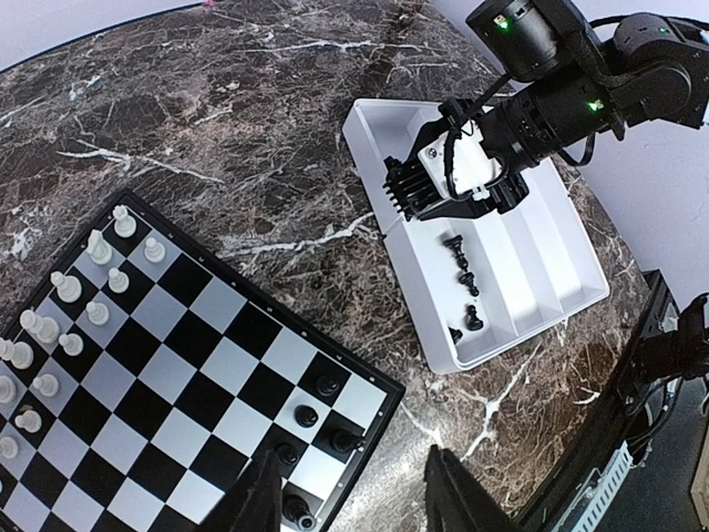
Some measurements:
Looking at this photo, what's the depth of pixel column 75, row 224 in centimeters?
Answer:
26.4
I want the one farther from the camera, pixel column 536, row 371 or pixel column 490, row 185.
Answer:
pixel column 536, row 371
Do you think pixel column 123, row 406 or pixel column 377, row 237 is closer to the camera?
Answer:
pixel column 123, row 406
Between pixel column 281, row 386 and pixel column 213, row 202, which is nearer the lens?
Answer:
pixel column 281, row 386
